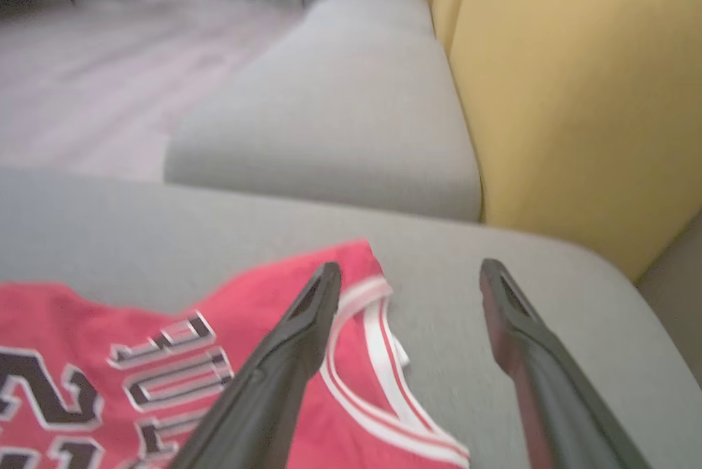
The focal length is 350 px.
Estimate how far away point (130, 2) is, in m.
2.427
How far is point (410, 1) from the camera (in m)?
1.930
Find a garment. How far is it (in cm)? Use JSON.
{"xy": [89, 379], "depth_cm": 20.5}
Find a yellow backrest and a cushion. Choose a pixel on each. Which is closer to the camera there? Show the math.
Yellow backrest: at (620, 58), depth ≈ 41.4 cm
Cushion: at (333, 125), depth ≈ 63.2 cm
Comparison: 41.4 < 63.2
Answer: yellow backrest
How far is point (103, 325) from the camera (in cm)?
23.4
